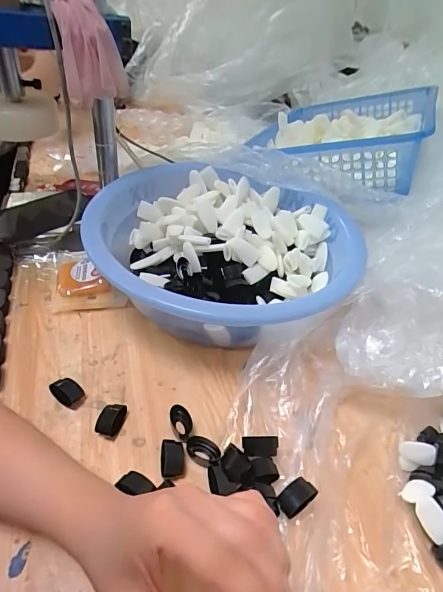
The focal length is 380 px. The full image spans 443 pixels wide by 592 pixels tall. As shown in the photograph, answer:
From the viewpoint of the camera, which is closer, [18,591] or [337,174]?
[18,591]

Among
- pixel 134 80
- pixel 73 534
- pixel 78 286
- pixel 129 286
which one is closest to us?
pixel 73 534

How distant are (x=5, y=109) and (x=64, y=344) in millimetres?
294

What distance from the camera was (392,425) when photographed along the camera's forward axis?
1.331 ft

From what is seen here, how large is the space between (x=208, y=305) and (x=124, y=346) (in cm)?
15.1

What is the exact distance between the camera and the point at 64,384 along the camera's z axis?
1.292ft

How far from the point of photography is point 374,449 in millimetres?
379

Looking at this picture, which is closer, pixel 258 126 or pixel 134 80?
pixel 258 126

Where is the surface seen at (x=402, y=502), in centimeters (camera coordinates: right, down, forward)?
(16.2, 18.5, 34.2)

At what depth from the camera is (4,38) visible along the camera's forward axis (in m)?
0.413

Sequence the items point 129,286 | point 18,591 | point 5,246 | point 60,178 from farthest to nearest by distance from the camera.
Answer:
point 60,178, point 5,246, point 129,286, point 18,591

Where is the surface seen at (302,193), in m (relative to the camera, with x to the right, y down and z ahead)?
(0.124, -0.156, 0.584)

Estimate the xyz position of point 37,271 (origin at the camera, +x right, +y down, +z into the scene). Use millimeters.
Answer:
(-263, -35, 549)

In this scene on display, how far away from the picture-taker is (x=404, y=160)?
54.8 cm

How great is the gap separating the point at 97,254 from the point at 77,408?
0.161 metres

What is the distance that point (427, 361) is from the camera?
1.220 ft

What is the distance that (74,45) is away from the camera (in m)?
0.416

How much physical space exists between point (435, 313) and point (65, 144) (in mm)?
804

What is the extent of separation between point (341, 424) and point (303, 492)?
0.098 meters

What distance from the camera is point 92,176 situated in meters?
0.794

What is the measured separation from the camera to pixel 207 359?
45.5cm

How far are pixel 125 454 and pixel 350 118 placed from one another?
81.4cm

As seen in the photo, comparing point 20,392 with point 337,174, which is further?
point 337,174
